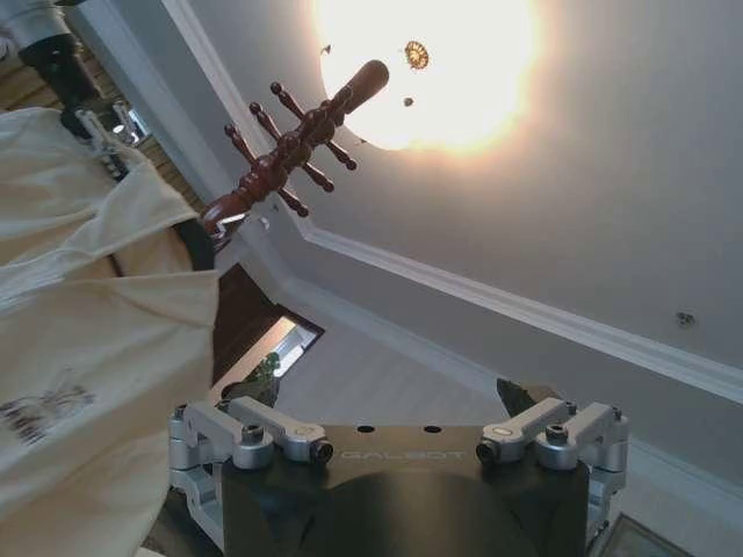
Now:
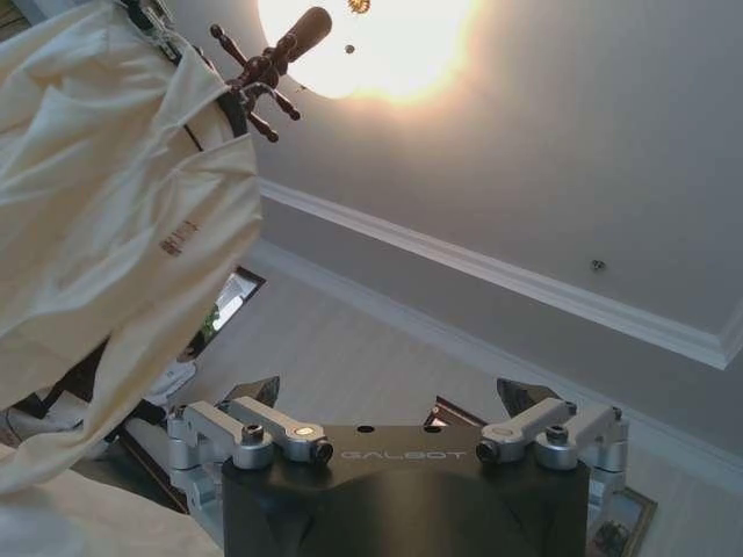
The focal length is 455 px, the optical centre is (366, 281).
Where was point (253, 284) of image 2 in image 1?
[313, 334]
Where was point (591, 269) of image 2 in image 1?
[677, 324]
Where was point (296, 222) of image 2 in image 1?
[356, 272]
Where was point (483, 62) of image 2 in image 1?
[546, 107]
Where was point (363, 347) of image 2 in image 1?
[424, 402]
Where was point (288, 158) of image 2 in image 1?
[349, 210]
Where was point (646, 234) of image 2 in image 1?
out of view
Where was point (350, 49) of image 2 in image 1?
[408, 102]
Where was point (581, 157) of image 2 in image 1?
[659, 200]
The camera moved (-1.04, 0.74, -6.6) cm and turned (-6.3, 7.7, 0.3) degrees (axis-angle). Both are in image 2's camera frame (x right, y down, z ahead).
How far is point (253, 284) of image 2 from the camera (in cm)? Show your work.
Match in image 1: (313, 334)
Lens distortion: small
With the camera's turn undone = (313, 334) rotated by (6.3, -7.7, -0.3) degrees = (250, 285)
Parallax in x = 250 - 253 = -3 px, too small to triangulate
Depth ≈ 489.1 cm
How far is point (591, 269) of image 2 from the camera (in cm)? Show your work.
Match in image 1: (677, 324)
Lens distortion: small
With the camera's turn undone = (677, 324) rotated by (6.3, -7.7, -0.3) degrees = (593, 271)
Parallax in x = 593 - 591 = 2 px, too small to triangulate
Depth ≈ 253.9 cm
